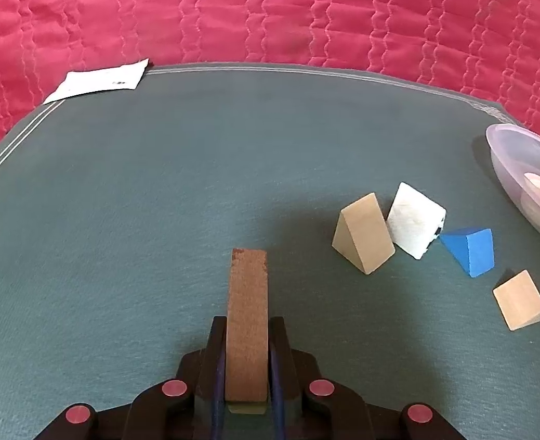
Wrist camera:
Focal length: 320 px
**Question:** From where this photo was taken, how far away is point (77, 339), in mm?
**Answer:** 127mm

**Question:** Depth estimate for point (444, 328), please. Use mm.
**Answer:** 145mm

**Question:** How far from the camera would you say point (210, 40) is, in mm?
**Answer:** 434mm

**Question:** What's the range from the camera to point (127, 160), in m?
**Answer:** 0.242m

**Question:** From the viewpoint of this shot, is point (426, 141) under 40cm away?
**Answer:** yep

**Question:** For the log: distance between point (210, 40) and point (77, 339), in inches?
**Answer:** 17.9in

